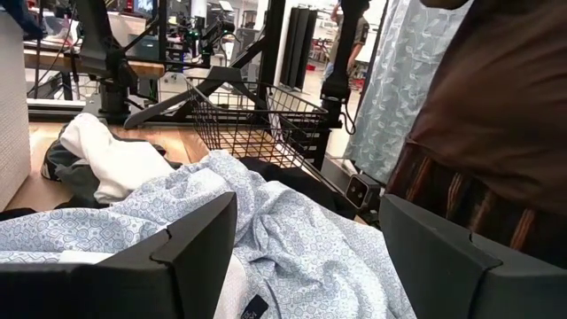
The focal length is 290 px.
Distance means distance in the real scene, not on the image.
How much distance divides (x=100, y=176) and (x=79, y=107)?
1.751 feet

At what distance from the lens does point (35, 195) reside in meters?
0.408

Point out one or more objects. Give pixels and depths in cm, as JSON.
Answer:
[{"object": "light blue cloth", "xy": [292, 231], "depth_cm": 30.8}]

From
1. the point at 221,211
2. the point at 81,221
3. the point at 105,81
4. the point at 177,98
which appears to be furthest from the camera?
the point at 177,98

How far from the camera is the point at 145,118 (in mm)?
752

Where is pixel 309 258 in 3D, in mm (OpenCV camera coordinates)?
(24, 94, 280)

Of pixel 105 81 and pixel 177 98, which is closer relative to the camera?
pixel 105 81

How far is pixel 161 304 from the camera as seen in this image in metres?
0.053

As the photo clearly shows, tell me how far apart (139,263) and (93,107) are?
858mm

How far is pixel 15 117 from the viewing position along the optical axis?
1.186 ft

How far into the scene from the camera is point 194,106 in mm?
817

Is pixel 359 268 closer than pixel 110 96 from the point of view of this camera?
Yes

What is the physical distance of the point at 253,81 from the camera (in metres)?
0.866

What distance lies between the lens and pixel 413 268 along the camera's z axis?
0.278 ft

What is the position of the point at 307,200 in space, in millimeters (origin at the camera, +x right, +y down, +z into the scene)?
(27, 47, 346)

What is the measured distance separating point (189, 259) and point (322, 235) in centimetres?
26.0

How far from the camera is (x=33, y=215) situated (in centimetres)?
18.6

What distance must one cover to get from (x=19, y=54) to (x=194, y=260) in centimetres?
45.6
